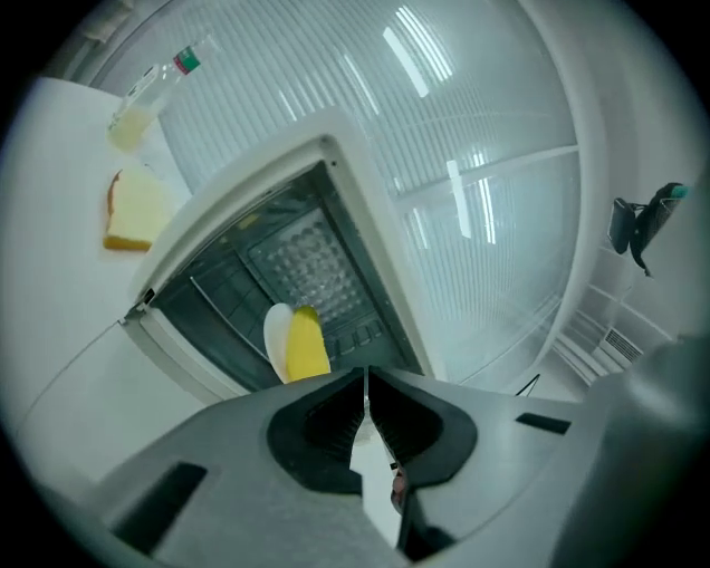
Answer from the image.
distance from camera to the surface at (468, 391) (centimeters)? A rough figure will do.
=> 6 centimeters.
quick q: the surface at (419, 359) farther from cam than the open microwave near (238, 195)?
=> Yes.
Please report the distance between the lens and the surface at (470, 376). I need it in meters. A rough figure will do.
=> 0.86 meters.
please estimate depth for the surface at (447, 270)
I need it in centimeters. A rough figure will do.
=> 48 centimeters.
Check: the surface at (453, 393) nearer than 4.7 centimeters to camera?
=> No.
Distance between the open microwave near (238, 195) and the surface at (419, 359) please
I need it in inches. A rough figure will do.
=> 9 inches.
